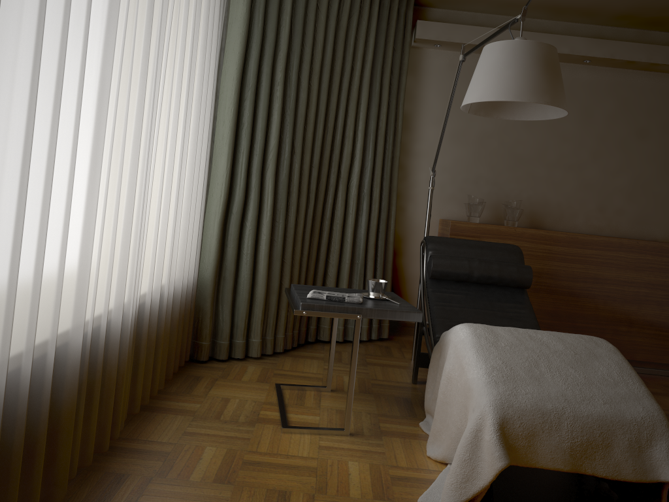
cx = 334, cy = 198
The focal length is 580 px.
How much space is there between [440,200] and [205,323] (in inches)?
80.9

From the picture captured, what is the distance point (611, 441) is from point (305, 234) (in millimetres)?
2139

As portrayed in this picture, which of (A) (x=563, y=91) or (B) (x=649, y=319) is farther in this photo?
(B) (x=649, y=319)

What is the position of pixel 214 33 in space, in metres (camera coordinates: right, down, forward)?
(-0.60, -0.84, 2.91)

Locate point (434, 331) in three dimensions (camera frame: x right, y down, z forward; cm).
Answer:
(50, 66, 289)

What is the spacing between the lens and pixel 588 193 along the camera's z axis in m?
4.35

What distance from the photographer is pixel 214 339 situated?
318 cm

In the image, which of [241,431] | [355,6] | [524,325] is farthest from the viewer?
[355,6]

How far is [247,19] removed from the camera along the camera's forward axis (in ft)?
10.2

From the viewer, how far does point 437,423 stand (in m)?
2.23

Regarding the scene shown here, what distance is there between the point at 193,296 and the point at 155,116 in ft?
3.94

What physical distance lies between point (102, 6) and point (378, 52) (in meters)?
2.57

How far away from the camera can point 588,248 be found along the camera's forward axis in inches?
154

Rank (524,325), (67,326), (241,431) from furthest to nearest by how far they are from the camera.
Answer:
(524,325) → (241,431) → (67,326)

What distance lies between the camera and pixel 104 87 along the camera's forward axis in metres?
1.62

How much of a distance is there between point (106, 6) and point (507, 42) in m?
1.56

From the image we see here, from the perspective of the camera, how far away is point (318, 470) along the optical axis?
6.60ft

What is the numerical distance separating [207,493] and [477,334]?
109cm

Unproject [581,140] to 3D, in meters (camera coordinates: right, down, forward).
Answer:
(1.87, -0.44, 4.35)

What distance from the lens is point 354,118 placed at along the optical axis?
150 inches

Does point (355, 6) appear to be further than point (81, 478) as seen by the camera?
Yes

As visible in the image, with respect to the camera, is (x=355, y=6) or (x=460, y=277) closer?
(x=460, y=277)

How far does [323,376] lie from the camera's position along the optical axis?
122 inches
